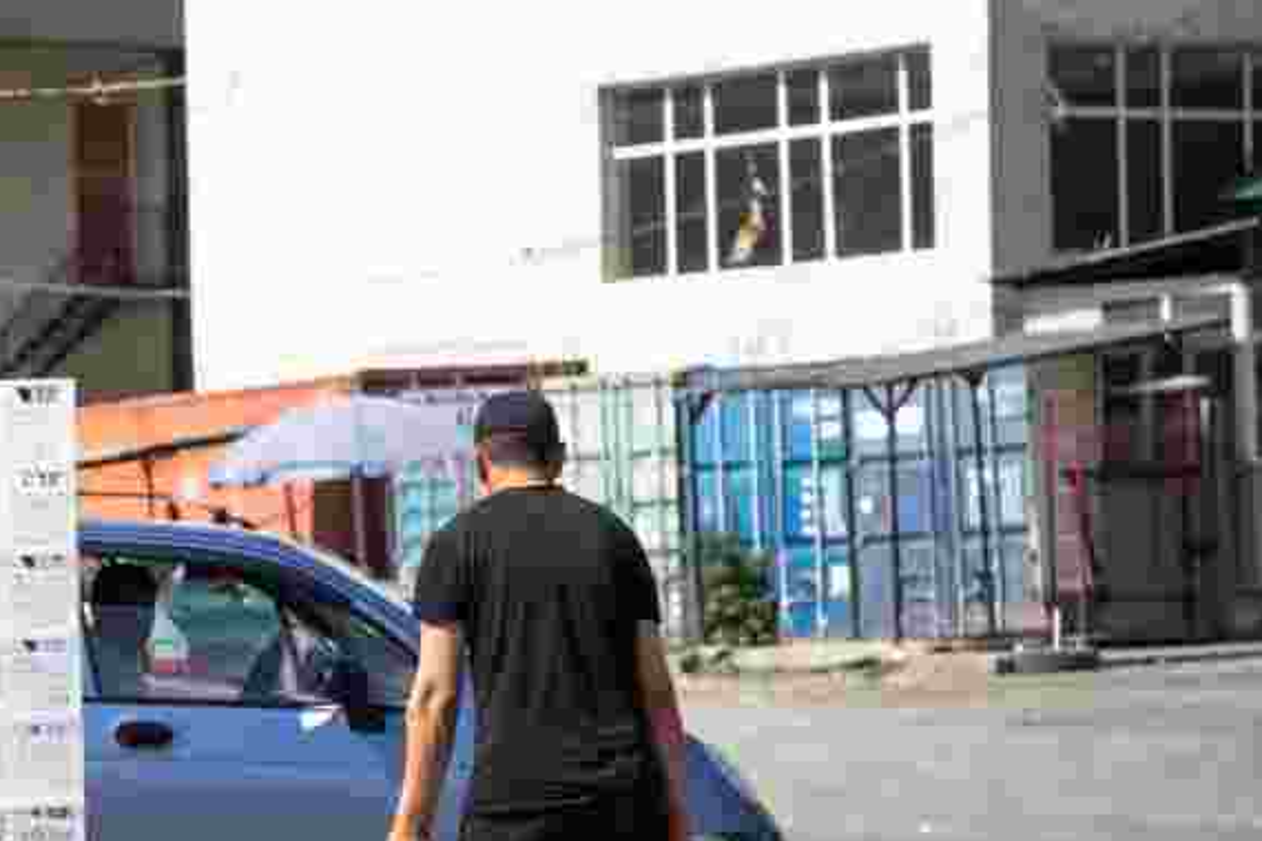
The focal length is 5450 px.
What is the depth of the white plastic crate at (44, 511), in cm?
1317.2
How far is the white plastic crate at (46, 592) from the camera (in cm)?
1323.5
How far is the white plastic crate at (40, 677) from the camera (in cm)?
1326.6
